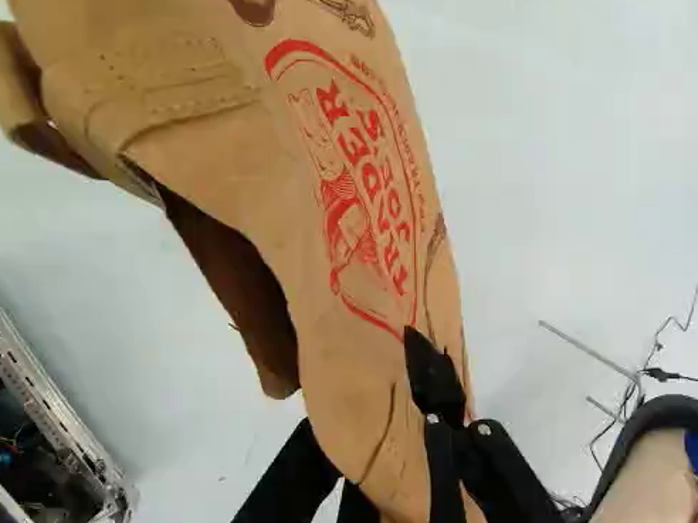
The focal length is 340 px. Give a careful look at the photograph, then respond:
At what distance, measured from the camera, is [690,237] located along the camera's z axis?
1344mm

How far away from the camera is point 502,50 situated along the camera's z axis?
3.077ft

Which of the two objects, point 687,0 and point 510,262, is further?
point 687,0

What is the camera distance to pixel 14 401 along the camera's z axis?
64.1 cm

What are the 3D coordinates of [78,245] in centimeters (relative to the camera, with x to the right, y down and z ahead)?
(-47.2, -2.4, 67.5)

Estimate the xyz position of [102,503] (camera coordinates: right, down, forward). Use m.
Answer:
(-0.465, 0.462, 0.670)

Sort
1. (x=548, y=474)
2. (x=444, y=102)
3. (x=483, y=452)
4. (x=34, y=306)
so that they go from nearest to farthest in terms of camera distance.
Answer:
(x=483, y=452) < (x=34, y=306) < (x=444, y=102) < (x=548, y=474)

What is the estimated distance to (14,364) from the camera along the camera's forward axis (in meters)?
0.647

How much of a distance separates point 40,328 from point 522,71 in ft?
4.200

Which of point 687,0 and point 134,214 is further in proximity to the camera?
point 687,0

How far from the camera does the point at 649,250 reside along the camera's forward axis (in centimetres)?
124.4

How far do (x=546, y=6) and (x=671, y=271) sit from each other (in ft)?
4.004

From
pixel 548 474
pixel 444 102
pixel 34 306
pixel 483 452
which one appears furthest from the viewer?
pixel 548 474

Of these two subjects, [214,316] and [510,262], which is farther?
[510,262]

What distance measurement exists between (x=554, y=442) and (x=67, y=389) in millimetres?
1464

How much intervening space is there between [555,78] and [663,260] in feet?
3.139

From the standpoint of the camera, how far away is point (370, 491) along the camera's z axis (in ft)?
0.308

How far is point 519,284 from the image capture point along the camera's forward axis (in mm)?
1028

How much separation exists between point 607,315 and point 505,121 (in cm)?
87.0

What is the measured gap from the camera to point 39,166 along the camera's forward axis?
25.61 inches

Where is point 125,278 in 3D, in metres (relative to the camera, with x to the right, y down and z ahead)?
(-0.412, 0.035, 0.699)

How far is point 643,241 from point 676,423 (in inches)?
33.66

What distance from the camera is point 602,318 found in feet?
3.875
